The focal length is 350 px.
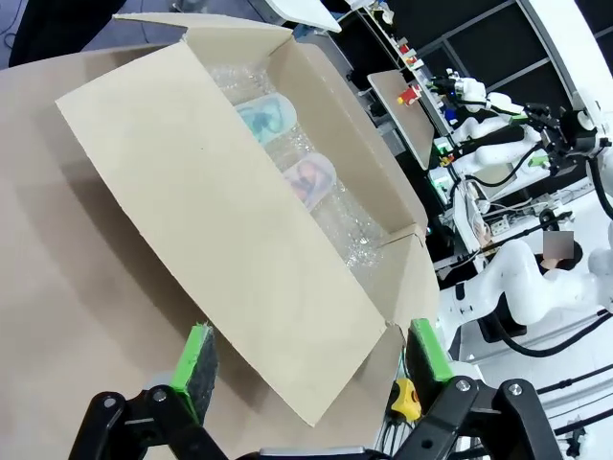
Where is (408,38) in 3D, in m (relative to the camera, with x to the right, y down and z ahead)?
(1.408, -2.698, 4.105)

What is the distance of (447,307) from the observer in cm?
89.2

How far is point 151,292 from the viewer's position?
0.266 m

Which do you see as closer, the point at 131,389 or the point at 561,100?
the point at 131,389

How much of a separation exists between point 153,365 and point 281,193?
0.584 ft

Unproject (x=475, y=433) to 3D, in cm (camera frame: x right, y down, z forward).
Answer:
(5.5, 6.4, 9.0)

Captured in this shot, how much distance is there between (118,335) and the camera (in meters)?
0.228

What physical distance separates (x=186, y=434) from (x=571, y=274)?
1.084 metres

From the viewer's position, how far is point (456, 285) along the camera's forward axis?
3.002 feet

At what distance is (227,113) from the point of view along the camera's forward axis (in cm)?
28.2

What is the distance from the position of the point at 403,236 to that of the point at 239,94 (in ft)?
1.053

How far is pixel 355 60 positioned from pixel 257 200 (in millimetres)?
4460

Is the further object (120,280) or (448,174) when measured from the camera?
(448,174)

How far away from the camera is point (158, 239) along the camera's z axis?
22.8 centimetres

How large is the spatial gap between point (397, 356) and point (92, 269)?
0.470m

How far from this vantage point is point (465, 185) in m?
2.354

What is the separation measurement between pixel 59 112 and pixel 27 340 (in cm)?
19.9

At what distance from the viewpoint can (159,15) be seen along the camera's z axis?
12.32 inches

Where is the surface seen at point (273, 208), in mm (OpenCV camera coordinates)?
(-27, -22, 289)

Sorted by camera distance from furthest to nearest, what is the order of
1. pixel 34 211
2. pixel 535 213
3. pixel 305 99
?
pixel 535 213, pixel 305 99, pixel 34 211

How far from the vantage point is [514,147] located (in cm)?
179.5

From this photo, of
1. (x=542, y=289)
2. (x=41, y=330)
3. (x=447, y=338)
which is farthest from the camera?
(x=447, y=338)
